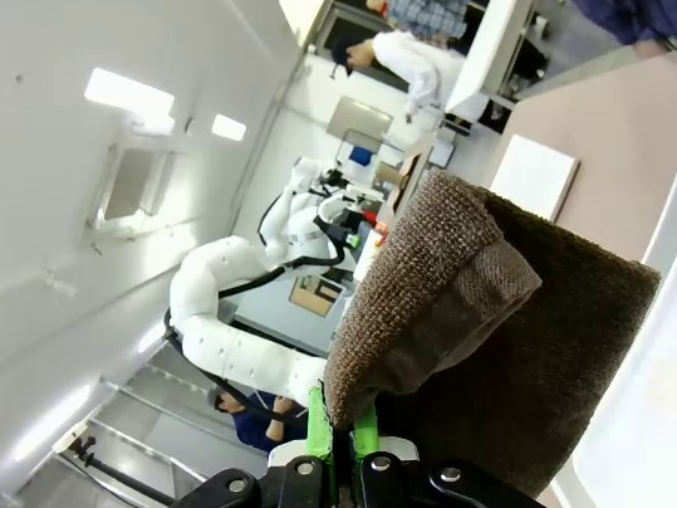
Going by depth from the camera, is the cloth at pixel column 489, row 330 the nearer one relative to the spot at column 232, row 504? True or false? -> false
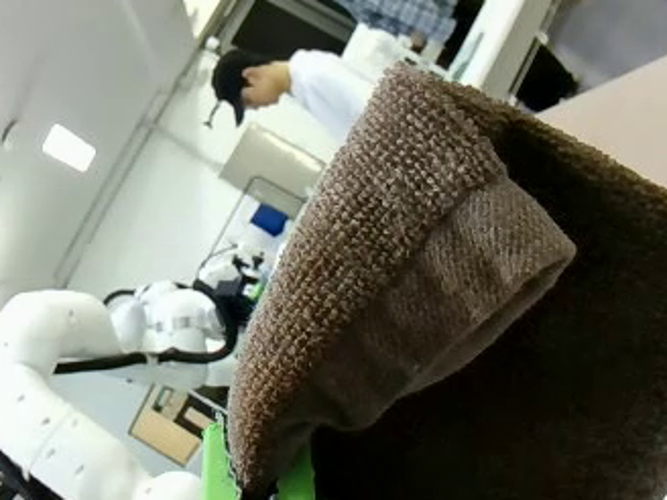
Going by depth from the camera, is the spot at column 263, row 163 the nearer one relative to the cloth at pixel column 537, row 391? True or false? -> false
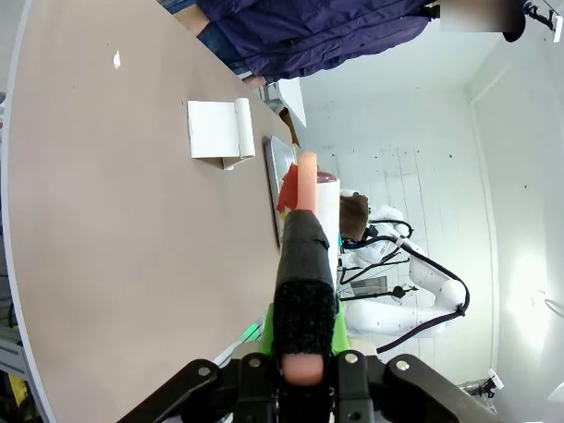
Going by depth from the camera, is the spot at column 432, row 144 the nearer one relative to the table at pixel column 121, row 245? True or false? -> false
